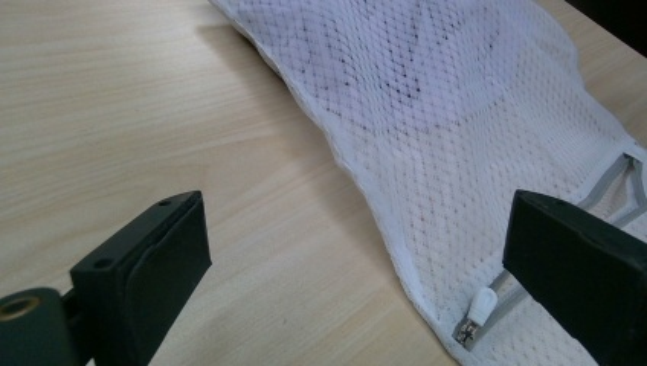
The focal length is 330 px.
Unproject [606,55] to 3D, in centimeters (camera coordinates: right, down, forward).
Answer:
(35.1, -15.9, 40.9)

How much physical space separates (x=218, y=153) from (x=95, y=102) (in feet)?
0.24

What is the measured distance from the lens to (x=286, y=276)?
0.533 feet

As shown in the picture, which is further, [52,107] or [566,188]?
[566,188]

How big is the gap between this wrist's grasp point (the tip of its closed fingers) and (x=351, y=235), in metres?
0.07

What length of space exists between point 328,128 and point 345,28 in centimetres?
7.9

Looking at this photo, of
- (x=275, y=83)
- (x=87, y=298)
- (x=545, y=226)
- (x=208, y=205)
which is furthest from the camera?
(x=275, y=83)

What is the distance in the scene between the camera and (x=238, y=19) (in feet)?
0.72

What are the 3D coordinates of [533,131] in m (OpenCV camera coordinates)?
(0.163, -0.040, 0.256)

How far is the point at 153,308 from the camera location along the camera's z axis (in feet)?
0.22

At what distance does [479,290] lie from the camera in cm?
16.9

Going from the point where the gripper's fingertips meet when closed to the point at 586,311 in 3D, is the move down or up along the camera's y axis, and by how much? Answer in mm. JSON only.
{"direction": "down", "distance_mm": 20}

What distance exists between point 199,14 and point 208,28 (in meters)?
0.02

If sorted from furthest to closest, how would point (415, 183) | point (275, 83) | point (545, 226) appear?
point (275, 83) → point (415, 183) → point (545, 226)

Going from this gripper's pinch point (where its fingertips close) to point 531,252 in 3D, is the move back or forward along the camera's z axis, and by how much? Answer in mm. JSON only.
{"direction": "back", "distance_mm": 27}

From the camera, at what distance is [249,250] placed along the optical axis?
0.540 ft

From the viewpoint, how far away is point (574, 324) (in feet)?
0.24

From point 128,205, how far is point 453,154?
0.20m

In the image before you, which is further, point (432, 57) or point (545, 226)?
point (432, 57)

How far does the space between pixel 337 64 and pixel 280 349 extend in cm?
16.0

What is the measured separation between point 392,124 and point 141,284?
0.19m

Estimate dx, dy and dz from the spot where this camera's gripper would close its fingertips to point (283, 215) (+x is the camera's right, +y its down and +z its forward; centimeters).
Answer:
(-3.2, 1.0, 6.6)

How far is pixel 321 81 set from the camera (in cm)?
19.9

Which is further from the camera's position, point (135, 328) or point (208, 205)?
point (208, 205)

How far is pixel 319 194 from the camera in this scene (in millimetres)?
193

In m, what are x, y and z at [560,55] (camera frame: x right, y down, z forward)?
(0.215, -0.116, 0.298)

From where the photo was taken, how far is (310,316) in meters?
0.16
